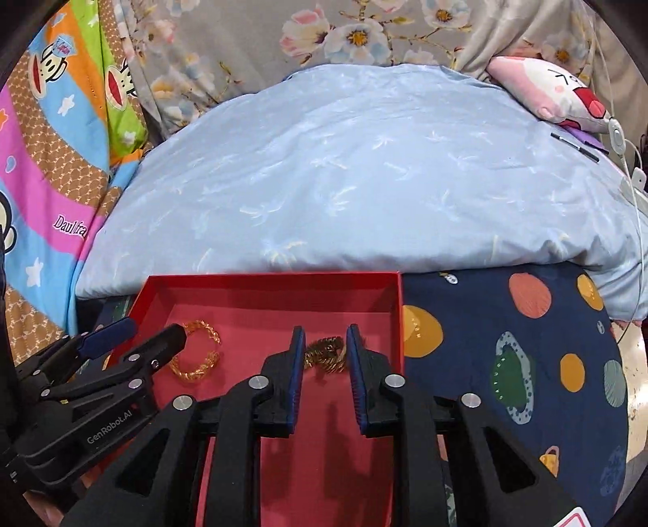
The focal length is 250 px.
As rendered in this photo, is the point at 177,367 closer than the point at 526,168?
Yes

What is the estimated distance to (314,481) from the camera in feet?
0.400

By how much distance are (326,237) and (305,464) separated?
17.6 cm

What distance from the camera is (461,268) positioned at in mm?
187

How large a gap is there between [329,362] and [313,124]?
1.352 ft

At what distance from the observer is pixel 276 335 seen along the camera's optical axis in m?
0.198

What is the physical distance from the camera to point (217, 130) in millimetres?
548

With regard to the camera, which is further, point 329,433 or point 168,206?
point 168,206

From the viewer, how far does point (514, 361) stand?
0.460 ft

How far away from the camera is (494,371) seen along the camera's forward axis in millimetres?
141

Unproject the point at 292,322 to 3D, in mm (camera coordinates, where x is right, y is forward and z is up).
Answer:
(-27, 201, -41)

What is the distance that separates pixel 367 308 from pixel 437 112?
44.7 centimetres

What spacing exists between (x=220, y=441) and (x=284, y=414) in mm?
22

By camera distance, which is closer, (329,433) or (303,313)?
(329,433)

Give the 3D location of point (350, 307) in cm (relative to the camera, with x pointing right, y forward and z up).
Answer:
(1.9, 18.9, -2.6)

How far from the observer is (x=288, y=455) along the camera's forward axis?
136 mm

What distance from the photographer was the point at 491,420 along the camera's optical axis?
0.051 meters
